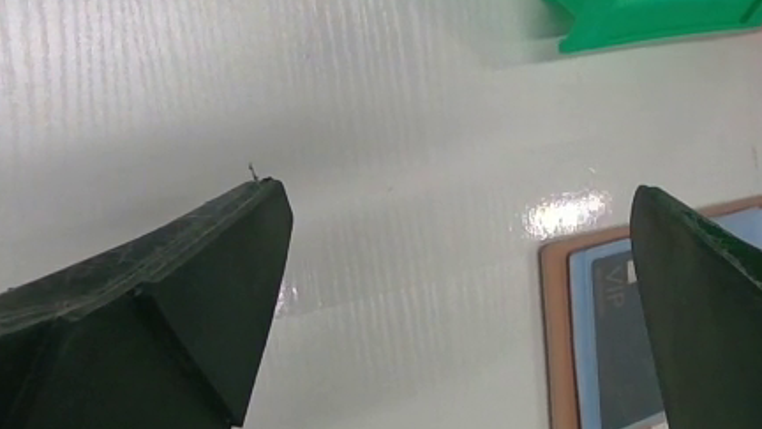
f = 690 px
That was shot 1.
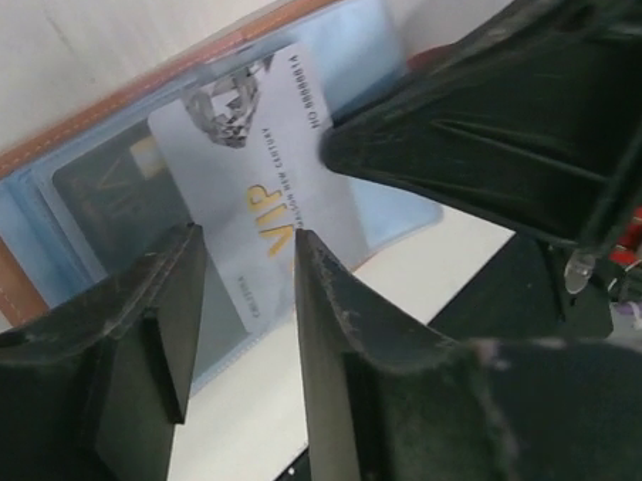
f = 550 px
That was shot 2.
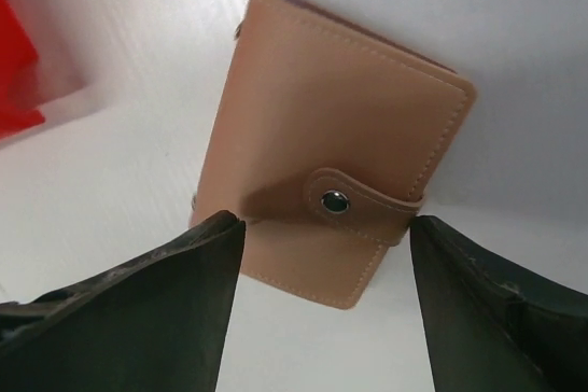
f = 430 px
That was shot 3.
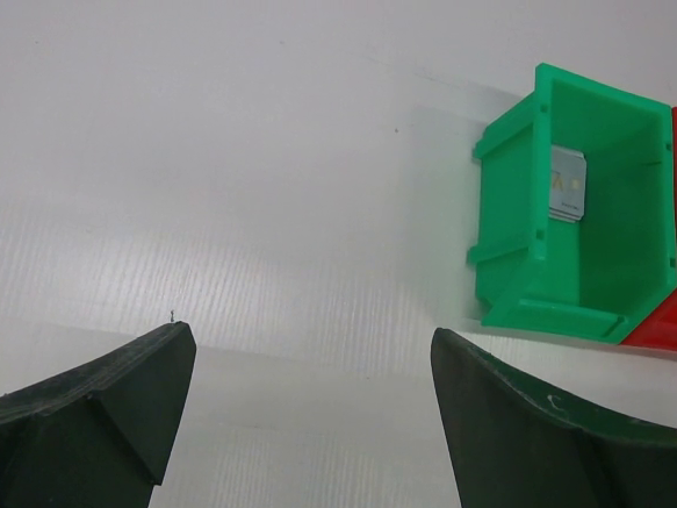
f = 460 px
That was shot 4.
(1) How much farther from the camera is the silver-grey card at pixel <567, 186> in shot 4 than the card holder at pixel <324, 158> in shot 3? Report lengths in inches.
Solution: 9.5 inches
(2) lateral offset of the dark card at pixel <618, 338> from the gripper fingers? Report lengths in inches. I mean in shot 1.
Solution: right 2.8 inches
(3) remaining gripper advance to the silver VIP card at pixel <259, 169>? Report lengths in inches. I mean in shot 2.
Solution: about 1.2 inches
